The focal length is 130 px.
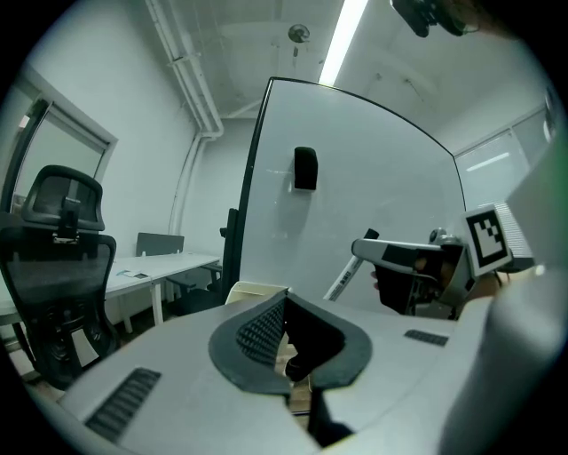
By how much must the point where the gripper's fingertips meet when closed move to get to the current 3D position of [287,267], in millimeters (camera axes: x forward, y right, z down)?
(196, 3, 39)

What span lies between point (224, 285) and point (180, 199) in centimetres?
205.9

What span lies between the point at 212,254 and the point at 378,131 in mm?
2148

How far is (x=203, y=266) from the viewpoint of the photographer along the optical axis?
1321 mm

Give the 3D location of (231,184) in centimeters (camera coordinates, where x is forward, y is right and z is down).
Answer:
(190.0, -78.5, -65.5)

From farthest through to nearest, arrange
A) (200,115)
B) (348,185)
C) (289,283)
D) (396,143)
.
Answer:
1. (200,115)
2. (396,143)
3. (348,185)
4. (289,283)

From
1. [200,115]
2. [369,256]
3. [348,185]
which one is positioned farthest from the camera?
[200,115]

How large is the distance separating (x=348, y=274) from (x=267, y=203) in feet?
0.763

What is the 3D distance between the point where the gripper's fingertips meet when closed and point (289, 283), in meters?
0.208

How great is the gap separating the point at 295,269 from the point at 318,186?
0.704ft

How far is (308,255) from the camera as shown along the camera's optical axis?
0.311 meters

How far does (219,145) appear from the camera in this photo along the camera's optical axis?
1.959 meters

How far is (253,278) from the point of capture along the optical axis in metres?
0.298

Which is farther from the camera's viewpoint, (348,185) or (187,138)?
(187,138)

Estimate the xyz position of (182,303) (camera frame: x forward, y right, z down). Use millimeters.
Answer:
(869, -835, 629)

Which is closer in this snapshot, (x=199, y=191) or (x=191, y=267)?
(x=191, y=267)

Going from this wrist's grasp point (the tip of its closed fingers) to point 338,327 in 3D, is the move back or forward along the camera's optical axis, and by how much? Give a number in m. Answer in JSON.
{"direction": "back", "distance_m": 0.054}

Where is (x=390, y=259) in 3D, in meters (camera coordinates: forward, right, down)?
(0.119, 0.114, 0.035)

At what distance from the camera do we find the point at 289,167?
0.329 metres

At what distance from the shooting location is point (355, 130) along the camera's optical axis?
1.186ft

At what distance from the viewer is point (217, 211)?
186.7 centimetres

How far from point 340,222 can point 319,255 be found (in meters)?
0.099

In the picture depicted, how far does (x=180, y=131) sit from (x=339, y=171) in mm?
2346

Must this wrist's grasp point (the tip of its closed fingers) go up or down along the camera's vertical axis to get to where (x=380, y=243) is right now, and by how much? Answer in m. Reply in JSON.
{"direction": "up", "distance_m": 0.036}

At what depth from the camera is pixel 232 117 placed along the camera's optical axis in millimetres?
1960

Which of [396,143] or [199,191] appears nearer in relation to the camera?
[396,143]

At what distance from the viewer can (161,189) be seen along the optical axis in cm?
136.1
